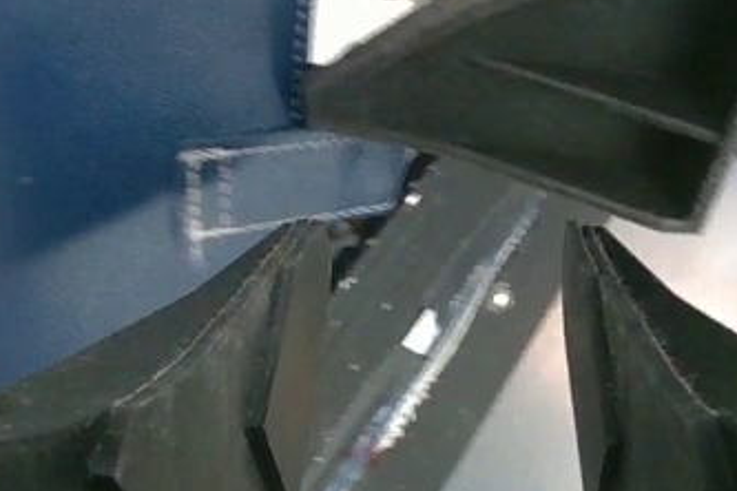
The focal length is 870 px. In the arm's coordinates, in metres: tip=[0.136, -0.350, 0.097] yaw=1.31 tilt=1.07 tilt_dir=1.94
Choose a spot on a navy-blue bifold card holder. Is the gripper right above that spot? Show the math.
Navy-blue bifold card holder: pixel (94, 34)
Going straight down, the gripper lands at: (206, 170)
Gap right in the image ≈ -0.020 m
Gap up in the image ≈ 0.033 m
Image right, in the arm's axes = (cos(yaw), sin(yaw)) = (cos(1.31), sin(1.31)) = (0.258, 0.966)
Image up, in the arm's axes = (-sin(yaw), cos(yaw)) = (-0.966, 0.258)
Move = gap right * image right + gap up * image up = -0.020 * (0.258, 0.966) + 0.033 * (-0.966, 0.258) = (-0.037, -0.011) m
Target = tip + move = (0.136, -0.350) + (-0.037, -0.011) = (0.099, -0.361) m
Length of the move = sqrt((-0.037)^2 + (-0.011)^2) = 0.039 m
Lined up (within 0.02 m)? 0.039 >= 0.02, so no
